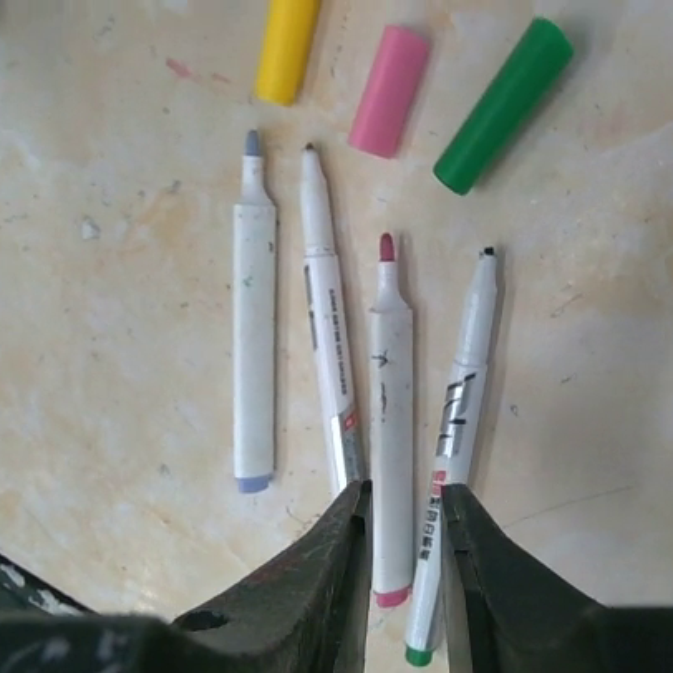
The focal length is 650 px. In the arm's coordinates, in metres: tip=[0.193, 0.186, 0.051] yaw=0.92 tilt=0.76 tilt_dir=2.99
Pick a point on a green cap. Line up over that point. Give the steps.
Green cap: at (542, 53)
Spot straight below the gripper: (462, 451)
Error right in the picture ≈ 0.020 m
Error up in the picture ≈ 0.097 m
Picture right, in the arm's axes = (cos(yaw), sin(yaw)) = (cos(0.92), sin(0.92)) = (0.606, 0.796)
Picture up, in the arm's axes = (-sin(yaw), cos(yaw)) = (-0.796, 0.606)
Move = error right * picture right + error up * picture up = 0.020 * (0.606, 0.796) + 0.097 * (-0.796, 0.606) = (-0.065, 0.075) m
New position = tip + move = (0.193, 0.186) + (-0.065, 0.075) = (0.128, 0.261) m
Length of the move = sqrt((-0.065)^2 + 0.075^2) = 0.099 m
Lined up before the move (within 0.02 m)? 0.099 >= 0.02, so no
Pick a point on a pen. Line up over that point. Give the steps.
Pen: at (464, 393)
Spot straight below the gripper: (462, 451)
Error right in the picture ≈ 0.000 m
Error up in the picture ≈ 0.016 m
Picture right, in the arm's axes = (cos(yaw), sin(yaw)) = (cos(0.92), sin(0.92)) = (0.606, 0.796)
Picture up, in the arm's axes = (-sin(yaw), cos(yaw)) = (-0.796, 0.606)
Move = error right * picture right + error up * picture up = 0.000 * (0.606, 0.796) + 0.016 * (-0.796, 0.606) = (-0.013, 0.010) m
New position = tip + move = (0.193, 0.186) + (-0.013, 0.010) = (0.180, 0.196) m
Length of the move = sqrt((-0.013)^2 + 0.010^2) = 0.016 m
Lined up before the move (within 0.02 m)? 0.016 < 0.02, so yes
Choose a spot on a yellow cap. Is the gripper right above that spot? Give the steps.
Yellow cap: at (287, 32)
Spot straight below the gripper: (462, 451)
Error right in the picture ≈ -0.048 m
Error up in the picture ≈ 0.109 m
Picture right, in the arm's axes = (cos(yaw), sin(yaw)) = (cos(0.92), sin(0.92)) = (0.606, 0.796)
Picture up, in the arm's axes = (-sin(yaw), cos(yaw)) = (-0.796, 0.606)
Move = error right * picture right + error up * picture up = -0.048 * (0.606, 0.796) + 0.109 * (-0.796, 0.606) = (-0.116, 0.028) m
New position = tip + move = (0.193, 0.186) + (-0.116, 0.028) = (0.077, 0.214) m
Length of the move = sqrt((-0.116)^2 + 0.028^2) = 0.119 m
Lined up (within 0.02 m)? 0.119 >= 0.02, so no
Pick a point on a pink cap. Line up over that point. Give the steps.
Pink cap: at (401, 57)
Spot straight below the gripper: (462, 451)
Error right in the picture ≈ -0.017 m
Error up in the picture ≈ 0.101 m
Picture right, in the arm's axes = (cos(yaw), sin(yaw)) = (cos(0.92), sin(0.92)) = (0.606, 0.796)
Picture up, in the arm's axes = (-sin(yaw), cos(yaw)) = (-0.796, 0.606)
Move = error right * picture right + error up * picture up = -0.017 * (0.606, 0.796) + 0.101 * (-0.796, 0.606) = (-0.091, 0.048) m
New position = tip + move = (0.193, 0.186) + (-0.091, 0.048) = (0.102, 0.234) m
Length of the move = sqrt((-0.091)^2 + 0.048^2) = 0.103 m
Lined up before the move (within 0.02 m)? 0.103 >= 0.02, so no
